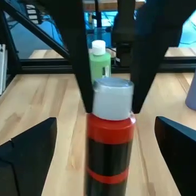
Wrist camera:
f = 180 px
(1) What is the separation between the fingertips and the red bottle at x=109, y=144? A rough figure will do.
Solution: 11 millimeters
